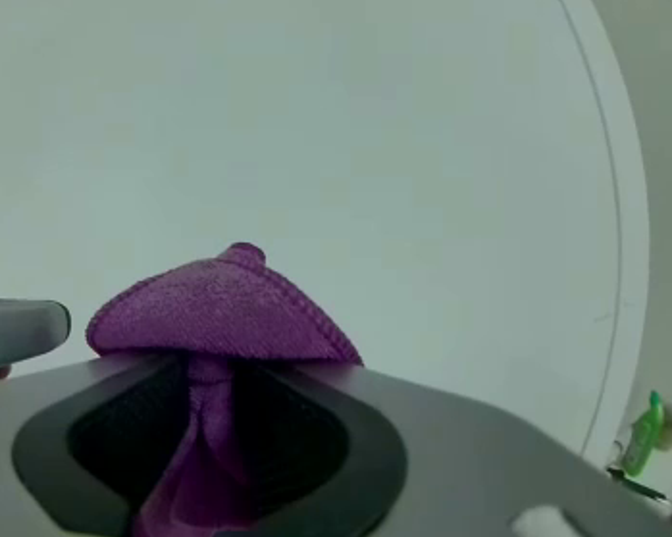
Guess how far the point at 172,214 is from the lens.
34.7 cm.
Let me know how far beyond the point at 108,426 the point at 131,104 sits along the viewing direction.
24.8 cm.
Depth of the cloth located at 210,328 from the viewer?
9.3 cm.
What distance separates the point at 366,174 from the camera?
36.3 cm.
